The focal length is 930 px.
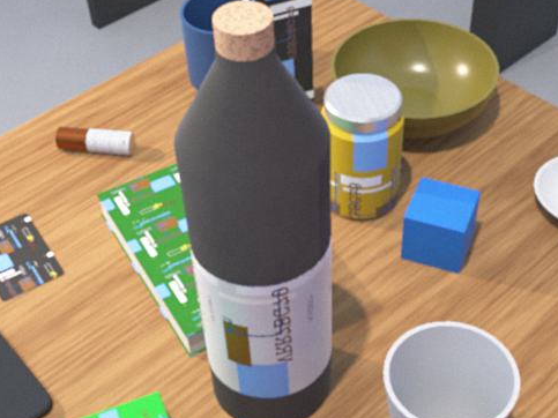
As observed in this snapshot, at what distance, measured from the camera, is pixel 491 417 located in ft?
1.976

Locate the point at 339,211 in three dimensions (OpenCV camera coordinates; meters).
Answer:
(0.052, 0.003, 0.792)

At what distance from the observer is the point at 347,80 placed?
75.3cm

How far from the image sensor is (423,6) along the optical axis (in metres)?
2.566

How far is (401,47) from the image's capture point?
92.6 centimetres

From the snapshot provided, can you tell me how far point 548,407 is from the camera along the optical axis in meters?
0.655

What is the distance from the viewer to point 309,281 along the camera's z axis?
0.557 m

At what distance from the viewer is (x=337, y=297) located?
736 millimetres

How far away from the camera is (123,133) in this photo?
85.9cm

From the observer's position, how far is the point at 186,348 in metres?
0.706

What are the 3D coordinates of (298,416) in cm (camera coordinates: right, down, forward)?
(1.4, 14.6, 64.9)

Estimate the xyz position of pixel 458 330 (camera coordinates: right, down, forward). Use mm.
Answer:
(116, 79, 594)
